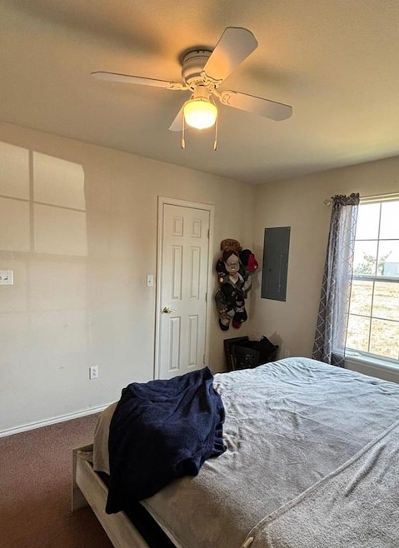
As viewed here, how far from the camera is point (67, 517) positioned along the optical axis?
1.80 metres

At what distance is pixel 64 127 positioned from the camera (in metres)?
2.61

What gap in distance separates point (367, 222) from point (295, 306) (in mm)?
1154

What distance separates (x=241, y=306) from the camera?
13.2ft

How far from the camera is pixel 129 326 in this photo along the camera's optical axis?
3277 mm

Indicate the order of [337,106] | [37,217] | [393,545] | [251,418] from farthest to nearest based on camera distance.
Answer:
1. [37,217]
2. [337,106]
3. [251,418]
4. [393,545]

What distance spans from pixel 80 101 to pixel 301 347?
3.05 metres

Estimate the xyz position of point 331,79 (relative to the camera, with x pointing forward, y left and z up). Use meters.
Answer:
(1.75, -0.70, 1.02)

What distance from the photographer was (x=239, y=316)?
13.3 ft

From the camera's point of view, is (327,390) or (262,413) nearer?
(262,413)

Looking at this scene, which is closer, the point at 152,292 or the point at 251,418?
the point at 251,418

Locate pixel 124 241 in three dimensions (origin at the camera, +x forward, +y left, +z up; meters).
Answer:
(3.20, 0.72, 0.31)

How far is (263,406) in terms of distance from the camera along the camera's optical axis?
182 centimetres

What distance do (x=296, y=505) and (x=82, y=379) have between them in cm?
242

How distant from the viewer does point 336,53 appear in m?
1.54

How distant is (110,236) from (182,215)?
33.3 inches

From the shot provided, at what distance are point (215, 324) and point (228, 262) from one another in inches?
30.2

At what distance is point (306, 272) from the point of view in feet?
11.6

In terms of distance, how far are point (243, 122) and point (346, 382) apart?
1962mm

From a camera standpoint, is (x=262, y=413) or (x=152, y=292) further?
(x=152, y=292)

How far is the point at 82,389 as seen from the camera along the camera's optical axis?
3.02 meters

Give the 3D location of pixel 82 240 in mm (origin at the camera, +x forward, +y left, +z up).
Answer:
(2961, 1039, 293)

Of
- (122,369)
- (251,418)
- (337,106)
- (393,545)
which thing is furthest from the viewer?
(122,369)
